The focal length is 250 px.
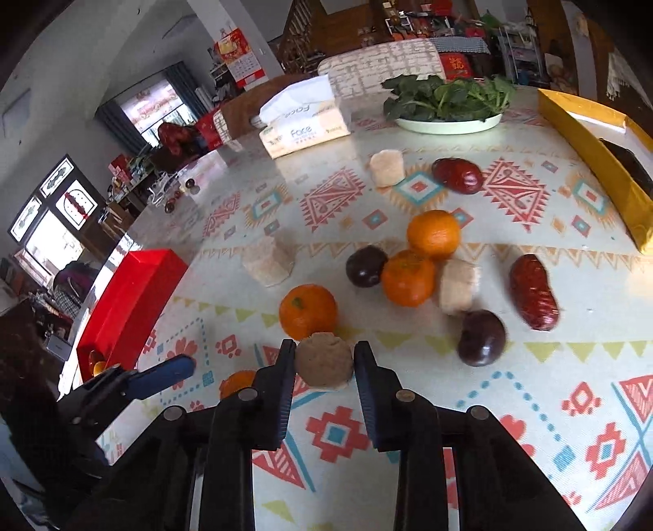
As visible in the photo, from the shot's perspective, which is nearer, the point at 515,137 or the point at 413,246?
the point at 413,246

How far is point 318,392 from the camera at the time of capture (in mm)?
138

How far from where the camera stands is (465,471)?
4.7 centimetres

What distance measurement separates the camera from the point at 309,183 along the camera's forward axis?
286 millimetres

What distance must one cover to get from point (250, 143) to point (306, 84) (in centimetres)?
30.5

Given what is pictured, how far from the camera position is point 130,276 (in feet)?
1.28

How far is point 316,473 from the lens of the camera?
0.11m

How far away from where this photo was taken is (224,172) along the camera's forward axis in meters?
0.49

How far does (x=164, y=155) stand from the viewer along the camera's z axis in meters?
2.74

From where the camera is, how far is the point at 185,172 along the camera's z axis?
0.76 meters

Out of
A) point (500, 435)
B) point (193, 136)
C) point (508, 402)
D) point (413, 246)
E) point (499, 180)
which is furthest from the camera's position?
point (193, 136)

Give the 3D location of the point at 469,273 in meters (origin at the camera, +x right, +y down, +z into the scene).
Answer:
(0.074, -0.004, 0.111)

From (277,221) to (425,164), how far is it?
169mm

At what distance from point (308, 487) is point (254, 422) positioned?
0.08 meters

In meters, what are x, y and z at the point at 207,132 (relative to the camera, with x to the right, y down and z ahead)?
(-1.310, -1.706, 2.263)

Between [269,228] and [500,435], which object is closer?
[500,435]

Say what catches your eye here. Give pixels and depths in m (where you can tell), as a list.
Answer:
- tissue box [304, 130]: 0.334 m
- green stem [297, 302]: 0.142 m
- patterned bench [531, 409]
- yellow box [592, 163]
- dark plum [366, 266]: 0.152 m

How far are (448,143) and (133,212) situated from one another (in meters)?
4.84
